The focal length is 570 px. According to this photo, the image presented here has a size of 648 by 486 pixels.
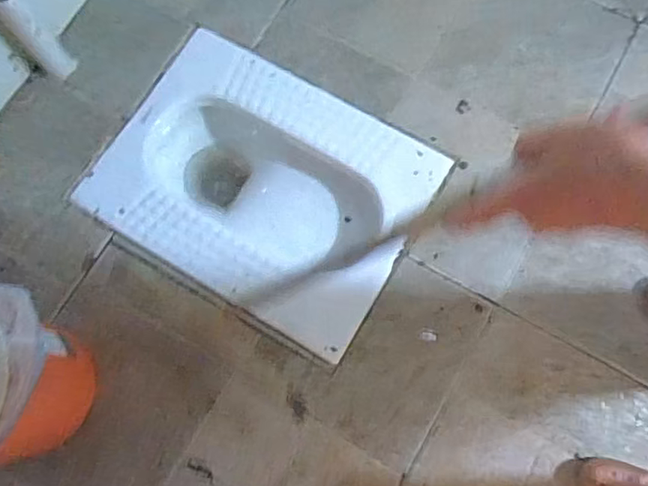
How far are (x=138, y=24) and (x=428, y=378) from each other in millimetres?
793

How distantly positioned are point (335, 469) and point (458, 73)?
69.1 cm

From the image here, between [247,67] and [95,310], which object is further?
[247,67]

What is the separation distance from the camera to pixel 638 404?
0.848m

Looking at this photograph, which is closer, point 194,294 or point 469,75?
point 194,294

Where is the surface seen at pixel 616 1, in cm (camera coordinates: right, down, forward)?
(53.4, -44.1, 103.4)

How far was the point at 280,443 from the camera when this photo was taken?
2.755 ft

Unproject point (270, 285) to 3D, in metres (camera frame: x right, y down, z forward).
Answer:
(-0.086, 0.068, 0.912)

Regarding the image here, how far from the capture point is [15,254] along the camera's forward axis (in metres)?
0.913

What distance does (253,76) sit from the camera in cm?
100.7

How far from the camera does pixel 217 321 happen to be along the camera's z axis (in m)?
0.877

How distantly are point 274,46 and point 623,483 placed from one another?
0.880 meters

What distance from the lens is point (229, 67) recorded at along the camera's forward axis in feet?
3.313

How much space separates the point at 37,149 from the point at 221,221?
0.343 meters

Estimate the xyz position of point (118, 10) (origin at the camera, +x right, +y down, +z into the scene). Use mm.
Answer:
(-368, -418, 1018)

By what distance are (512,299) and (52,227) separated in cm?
75.4

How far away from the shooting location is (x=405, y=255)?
36.03 inches

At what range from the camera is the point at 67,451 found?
2.867ft

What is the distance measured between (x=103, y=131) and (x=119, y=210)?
0.163 metres

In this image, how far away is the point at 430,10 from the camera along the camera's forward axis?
1038 millimetres

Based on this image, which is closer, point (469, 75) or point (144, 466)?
point (144, 466)
